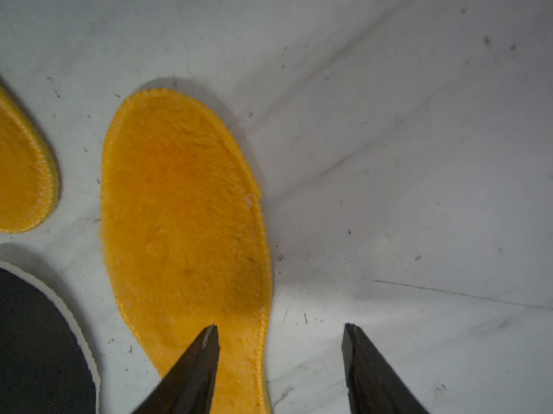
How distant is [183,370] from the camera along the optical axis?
0.227 ft

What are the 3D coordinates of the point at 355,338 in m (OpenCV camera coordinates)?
(0.030, 0.046, 0.086)

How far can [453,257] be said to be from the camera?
9.9cm

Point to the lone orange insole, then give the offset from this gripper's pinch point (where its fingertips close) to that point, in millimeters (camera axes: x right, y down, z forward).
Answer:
(181, 214), offset (-46, -47, 11)

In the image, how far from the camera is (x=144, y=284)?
0.389 feet

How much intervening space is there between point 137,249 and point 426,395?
0.163 meters

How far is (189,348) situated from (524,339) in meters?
0.147

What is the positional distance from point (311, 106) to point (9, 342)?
0.684ft

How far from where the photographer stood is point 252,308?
0.112 meters

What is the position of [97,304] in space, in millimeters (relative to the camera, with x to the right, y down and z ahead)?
(-99, 50, 131)

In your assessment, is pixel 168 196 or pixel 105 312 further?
pixel 105 312

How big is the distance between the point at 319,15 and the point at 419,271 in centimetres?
10.5

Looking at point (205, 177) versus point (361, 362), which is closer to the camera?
point (361, 362)

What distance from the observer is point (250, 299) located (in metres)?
0.111

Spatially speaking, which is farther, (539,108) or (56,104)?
(56,104)

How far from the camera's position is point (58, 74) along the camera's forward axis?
0.099 metres

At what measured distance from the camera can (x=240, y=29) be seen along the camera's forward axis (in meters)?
0.086

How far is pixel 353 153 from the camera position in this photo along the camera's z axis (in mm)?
92
